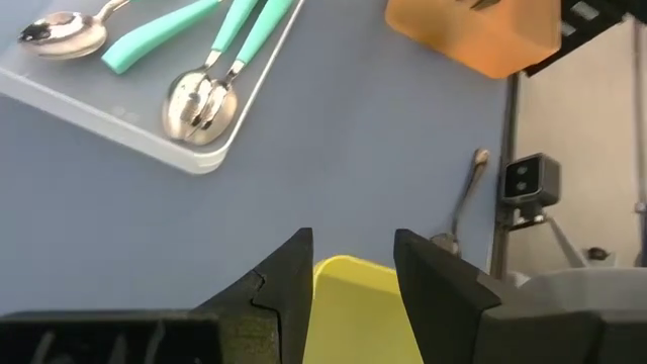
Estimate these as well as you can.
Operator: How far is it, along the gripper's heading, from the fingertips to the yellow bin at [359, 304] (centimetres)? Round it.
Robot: That'd be 12 centimetres.
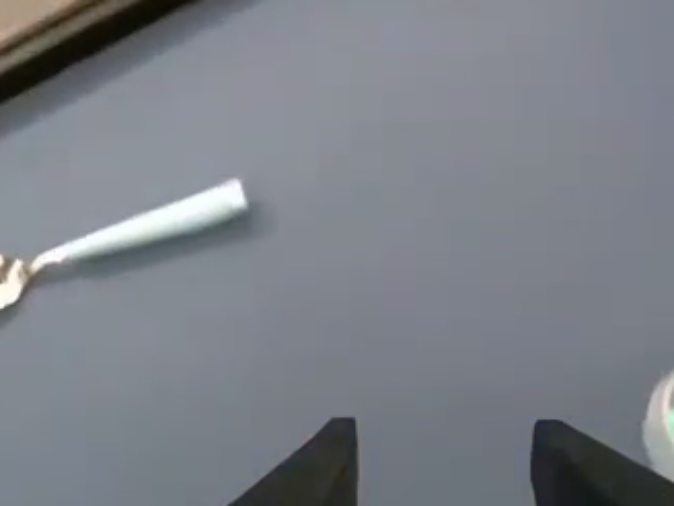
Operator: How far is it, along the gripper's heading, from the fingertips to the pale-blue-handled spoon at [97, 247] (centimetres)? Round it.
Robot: That'd be 21 centimetres.
